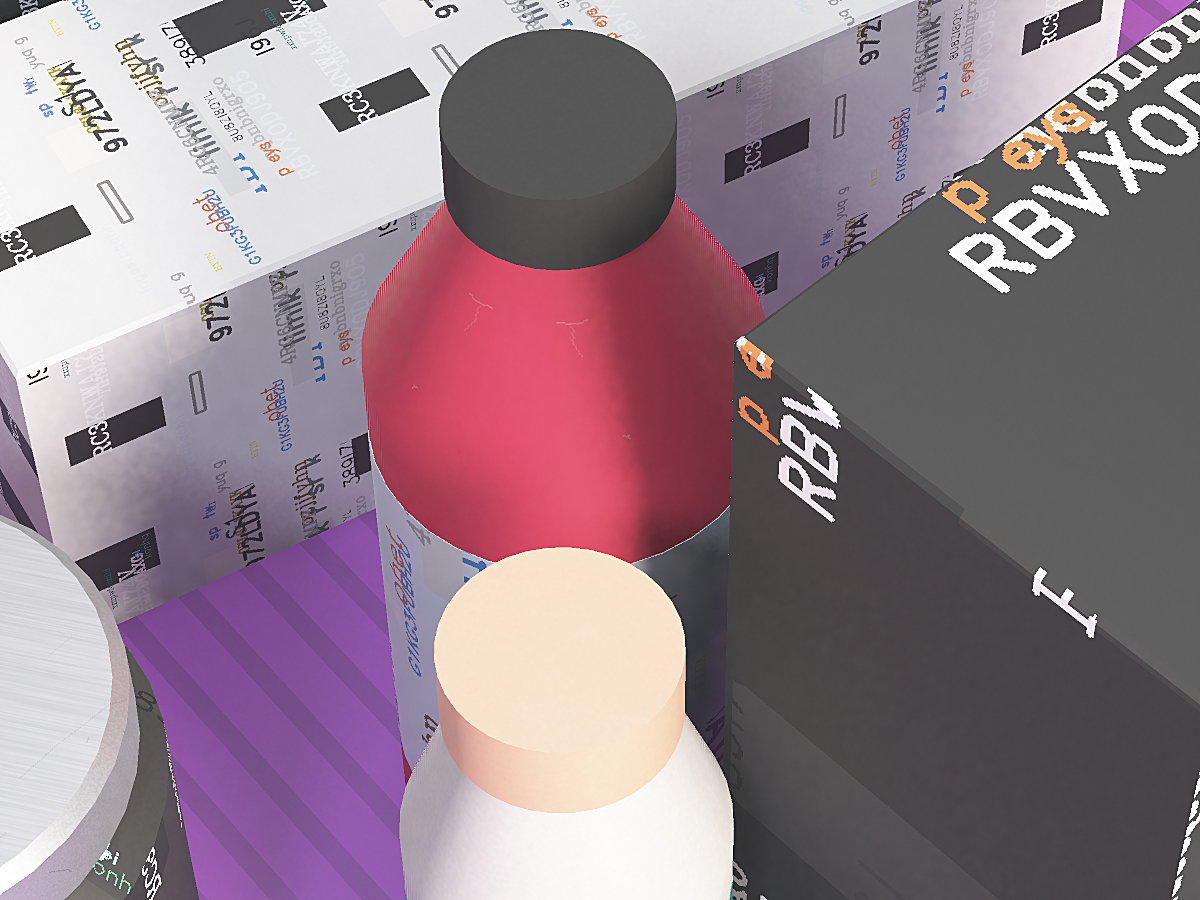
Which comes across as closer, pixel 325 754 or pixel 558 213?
pixel 558 213

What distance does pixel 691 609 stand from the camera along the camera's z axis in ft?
1.57

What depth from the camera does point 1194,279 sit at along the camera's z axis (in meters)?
0.40

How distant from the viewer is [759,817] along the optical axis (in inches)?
18.19

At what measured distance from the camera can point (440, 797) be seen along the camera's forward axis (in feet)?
1.40

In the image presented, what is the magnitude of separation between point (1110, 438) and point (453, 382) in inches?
3.98

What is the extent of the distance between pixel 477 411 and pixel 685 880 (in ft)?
0.22

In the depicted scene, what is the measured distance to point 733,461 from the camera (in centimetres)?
41.0

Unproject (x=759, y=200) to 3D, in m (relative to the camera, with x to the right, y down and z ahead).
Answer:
(0.027, -0.042, 0.575)

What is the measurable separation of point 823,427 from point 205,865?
7.28 inches

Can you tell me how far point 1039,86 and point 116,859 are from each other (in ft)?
0.77

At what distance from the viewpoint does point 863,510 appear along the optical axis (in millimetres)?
393

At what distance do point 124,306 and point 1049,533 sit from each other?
0.19m

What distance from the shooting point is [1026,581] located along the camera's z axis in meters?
0.37

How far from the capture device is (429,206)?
0.53m

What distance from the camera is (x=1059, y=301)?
396 millimetres

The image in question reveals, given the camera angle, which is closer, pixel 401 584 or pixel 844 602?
pixel 844 602

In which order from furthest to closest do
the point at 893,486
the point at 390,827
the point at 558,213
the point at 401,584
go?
the point at 390,827, the point at 401,584, the point at 558,213, the point at 893,486

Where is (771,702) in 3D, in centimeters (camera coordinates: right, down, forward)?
(2.2, 3.2, 43.9)

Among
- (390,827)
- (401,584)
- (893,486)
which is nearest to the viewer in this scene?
(893,486)

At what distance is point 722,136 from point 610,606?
16.0cm

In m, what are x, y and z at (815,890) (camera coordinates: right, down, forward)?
(0.029, 0.059, 0.462)
